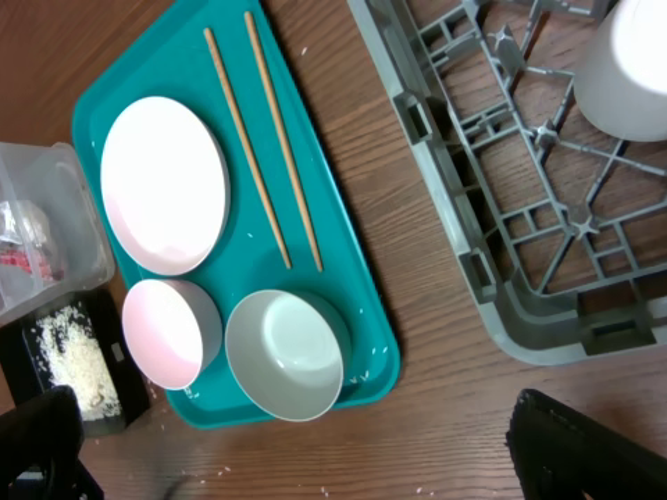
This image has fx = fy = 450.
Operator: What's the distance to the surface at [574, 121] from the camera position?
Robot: About 304 millimeters.
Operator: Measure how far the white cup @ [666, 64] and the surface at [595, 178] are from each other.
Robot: About 128 millimeters.
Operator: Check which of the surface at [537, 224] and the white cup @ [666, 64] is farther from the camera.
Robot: The surface at [537, 224].
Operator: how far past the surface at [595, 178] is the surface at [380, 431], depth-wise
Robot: About 112 millimeters.
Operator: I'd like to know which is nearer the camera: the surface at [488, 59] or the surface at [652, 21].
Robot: The surface at [652, 21].
